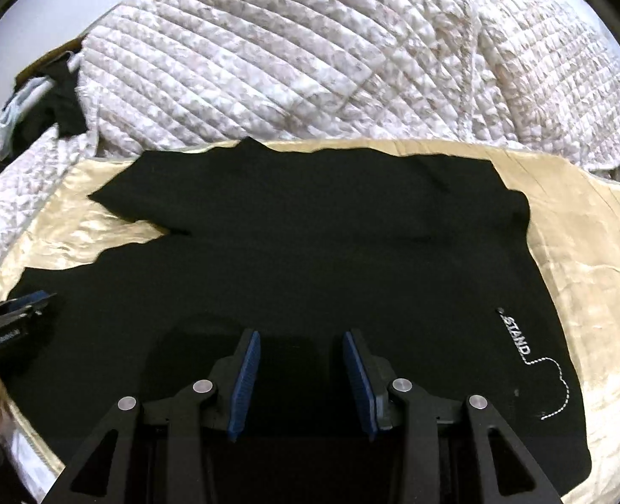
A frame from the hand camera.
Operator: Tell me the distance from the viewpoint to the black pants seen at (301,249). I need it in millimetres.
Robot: The camera is 180 mm from the black pants seen at (301,249).
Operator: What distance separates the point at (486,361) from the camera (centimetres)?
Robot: Roughly 10.3 cm.
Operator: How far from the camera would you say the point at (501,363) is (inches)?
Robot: It's roughly 3.9 in from the lens.
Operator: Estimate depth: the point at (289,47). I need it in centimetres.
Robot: About 32.4 cm.
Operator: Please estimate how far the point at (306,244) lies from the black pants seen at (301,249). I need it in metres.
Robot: 0.005 m or so.
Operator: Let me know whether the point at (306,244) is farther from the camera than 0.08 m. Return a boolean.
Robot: True
